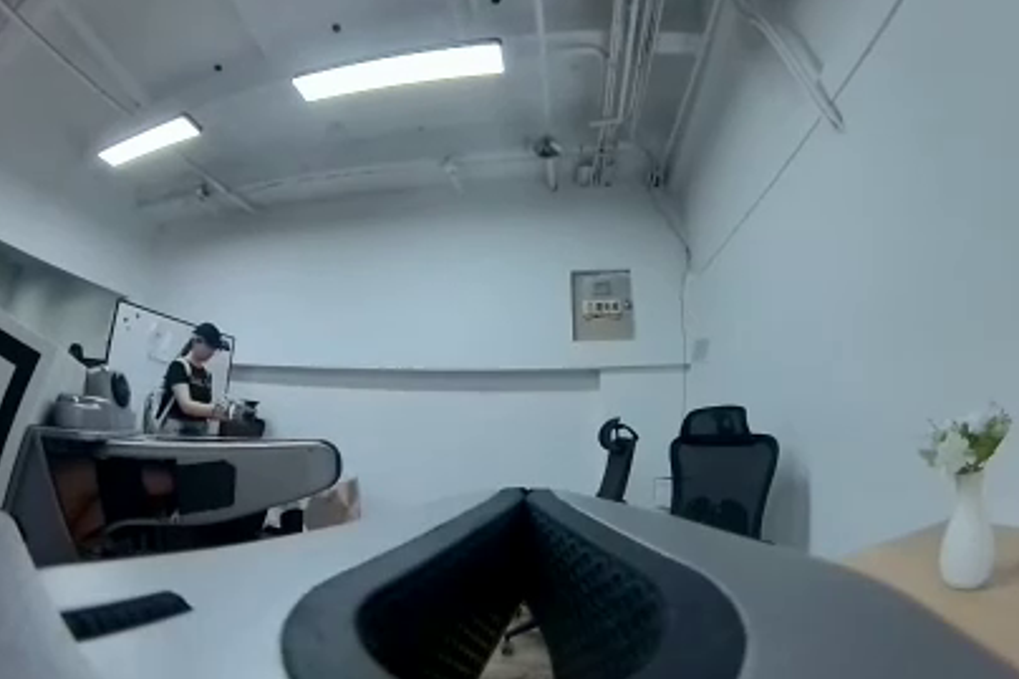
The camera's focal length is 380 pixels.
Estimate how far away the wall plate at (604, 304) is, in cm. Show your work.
Physical span ≈ 52.9 cm
Opposite edges: (601, 272), (604, 340)
Span in pixels = √((604 - 601)² + (340 - 272)²) = 68 px
Distance from the camera = focal length · physical span / span in pixels = 380 · 52.9 / 68 = 295.6 cm
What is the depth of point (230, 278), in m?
3.192
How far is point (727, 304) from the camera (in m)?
2.191
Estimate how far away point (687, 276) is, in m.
2.804
